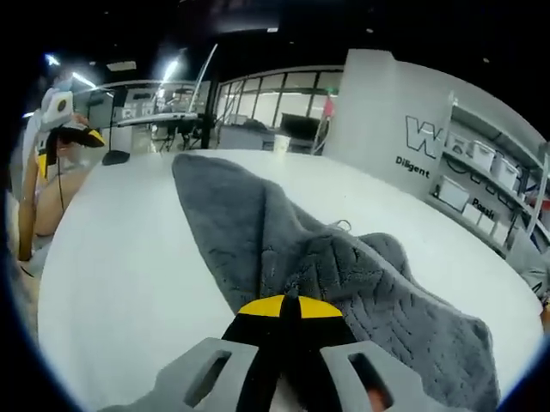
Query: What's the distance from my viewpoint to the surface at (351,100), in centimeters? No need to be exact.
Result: Approximately 221 centimeters
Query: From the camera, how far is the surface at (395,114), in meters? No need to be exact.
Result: Approximately 1.89 meters
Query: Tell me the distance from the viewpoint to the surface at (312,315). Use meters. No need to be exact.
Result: Approximately 0.08 meters
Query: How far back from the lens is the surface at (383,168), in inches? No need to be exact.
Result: Approximately 88 inches
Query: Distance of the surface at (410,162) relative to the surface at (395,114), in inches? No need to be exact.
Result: Approximately 28 inches
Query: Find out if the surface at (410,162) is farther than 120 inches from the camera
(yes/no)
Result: No
